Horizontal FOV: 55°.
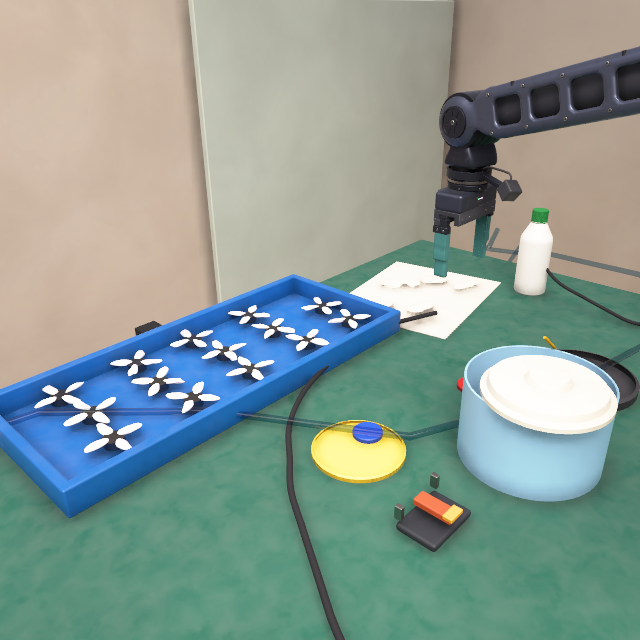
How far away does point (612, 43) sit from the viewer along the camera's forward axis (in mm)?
2238

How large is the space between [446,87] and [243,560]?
93.04 inches

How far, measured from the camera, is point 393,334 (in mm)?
1595

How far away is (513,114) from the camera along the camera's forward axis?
0.83m

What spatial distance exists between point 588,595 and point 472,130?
2.242ft

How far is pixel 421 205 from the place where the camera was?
2839 mm

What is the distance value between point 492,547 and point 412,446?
0.27m

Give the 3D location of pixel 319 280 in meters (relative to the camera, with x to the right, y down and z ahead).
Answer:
(-0.002, -0.159, 2.456)

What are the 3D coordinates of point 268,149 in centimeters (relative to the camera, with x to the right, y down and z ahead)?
(-17.4, -57.6, 205.9)

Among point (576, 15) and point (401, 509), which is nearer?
point (401, 509)

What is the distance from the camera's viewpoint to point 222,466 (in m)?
1.13

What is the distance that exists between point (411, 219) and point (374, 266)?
858mm

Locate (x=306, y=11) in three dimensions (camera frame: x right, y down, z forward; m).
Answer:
(-0.044, -1.014, 2.006)

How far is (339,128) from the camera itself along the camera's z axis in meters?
2.28

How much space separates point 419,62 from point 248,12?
36.63 inches

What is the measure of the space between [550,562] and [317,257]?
1647 mm

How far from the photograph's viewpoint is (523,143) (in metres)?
2.59

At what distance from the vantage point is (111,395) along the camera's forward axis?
4.391 ft

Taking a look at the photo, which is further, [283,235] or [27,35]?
[283,235]

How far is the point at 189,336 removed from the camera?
1533 millimetres

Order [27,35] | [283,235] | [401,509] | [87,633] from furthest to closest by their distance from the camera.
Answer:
1. [283,235]
2. [27,35]
3. [401,509]
4. [87,633]

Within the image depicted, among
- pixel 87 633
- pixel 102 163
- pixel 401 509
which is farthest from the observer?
pixel 102 163

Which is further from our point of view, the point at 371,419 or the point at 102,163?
the point at 102,163
